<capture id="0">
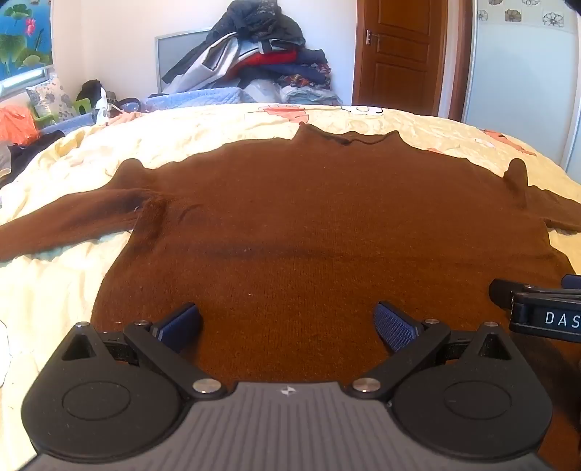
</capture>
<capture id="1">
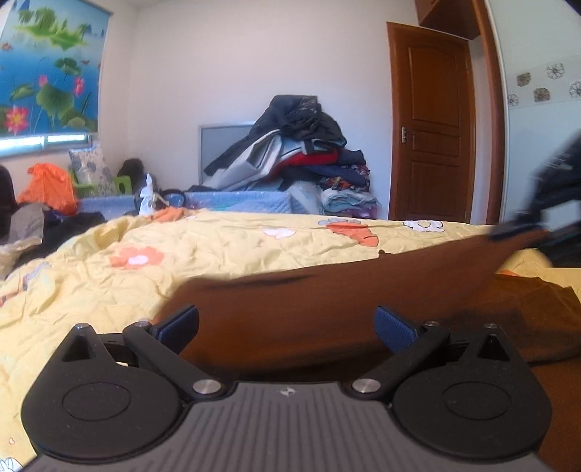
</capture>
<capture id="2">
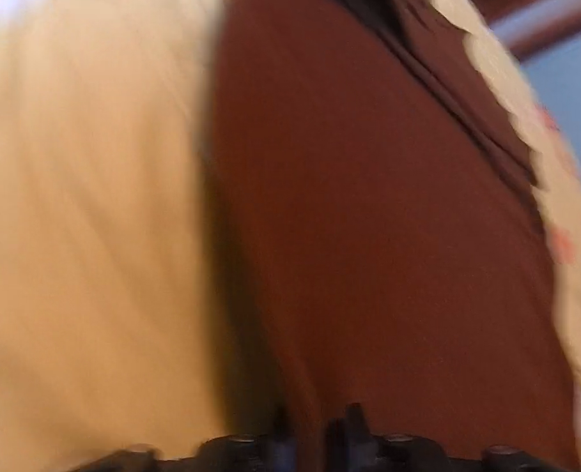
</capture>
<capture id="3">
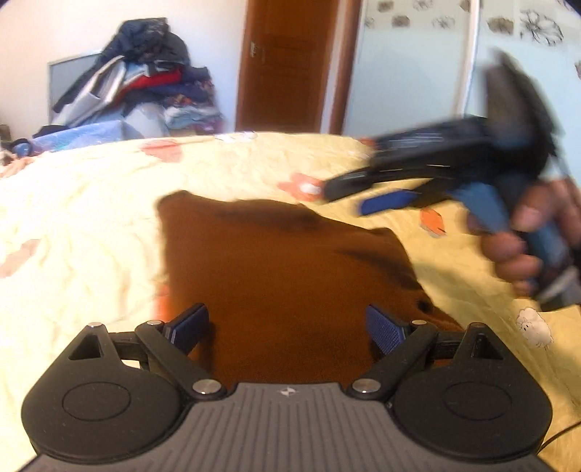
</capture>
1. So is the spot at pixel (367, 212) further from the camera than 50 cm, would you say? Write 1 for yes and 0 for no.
0
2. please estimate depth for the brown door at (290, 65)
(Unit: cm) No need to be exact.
It's 222 cm away.
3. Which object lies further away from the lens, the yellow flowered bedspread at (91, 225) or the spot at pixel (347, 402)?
The yellow flowered bedspread at (91, 225), by depth.
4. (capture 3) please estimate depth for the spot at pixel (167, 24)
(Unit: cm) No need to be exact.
That's 148 cm.
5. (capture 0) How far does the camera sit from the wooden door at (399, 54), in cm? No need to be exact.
I'd say 189 cm.
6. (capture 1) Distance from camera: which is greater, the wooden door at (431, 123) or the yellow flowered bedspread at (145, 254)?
The more distant is the wooden door.
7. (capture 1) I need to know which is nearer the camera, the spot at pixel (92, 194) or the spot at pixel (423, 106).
It's the spot at pixel (92, 194).
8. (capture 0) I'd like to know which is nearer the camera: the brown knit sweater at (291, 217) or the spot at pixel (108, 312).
Pretty sure it's the spot at pixel (108, 312).
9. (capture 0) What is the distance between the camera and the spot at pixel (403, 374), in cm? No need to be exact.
6 cm or so.
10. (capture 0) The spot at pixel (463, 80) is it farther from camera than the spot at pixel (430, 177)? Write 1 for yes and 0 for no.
1
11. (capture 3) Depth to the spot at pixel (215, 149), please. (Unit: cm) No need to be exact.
About 56 cm.
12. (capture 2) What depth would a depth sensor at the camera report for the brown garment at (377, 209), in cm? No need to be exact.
About 22 cm.
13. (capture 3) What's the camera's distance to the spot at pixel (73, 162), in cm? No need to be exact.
45 cm.
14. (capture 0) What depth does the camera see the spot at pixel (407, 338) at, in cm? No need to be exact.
It's roughly 10 cm from the lens.
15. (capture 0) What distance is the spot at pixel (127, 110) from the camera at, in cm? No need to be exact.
That's 80 cm.
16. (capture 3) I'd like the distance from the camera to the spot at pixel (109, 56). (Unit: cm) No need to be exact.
The camera is 123 cm from the spot at pixel (109, 56).
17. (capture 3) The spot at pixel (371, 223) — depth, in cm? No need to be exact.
37 cm from the camera.
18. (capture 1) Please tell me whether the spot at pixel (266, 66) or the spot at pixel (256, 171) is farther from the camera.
The spot at pixel (266, 66) is deeper.
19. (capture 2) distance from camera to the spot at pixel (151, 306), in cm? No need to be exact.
Roughly 13 cm from the viewpoint.
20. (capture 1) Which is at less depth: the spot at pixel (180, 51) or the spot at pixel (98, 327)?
The spot at pixel (98, 327) is in front.
